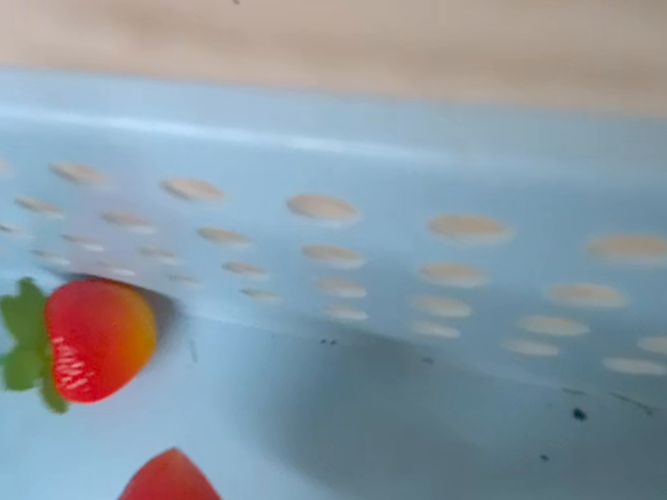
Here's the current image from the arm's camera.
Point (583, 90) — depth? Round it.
0.15m.
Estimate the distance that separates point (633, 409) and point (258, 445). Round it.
0.07m.
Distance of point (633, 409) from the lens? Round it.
0.13m.
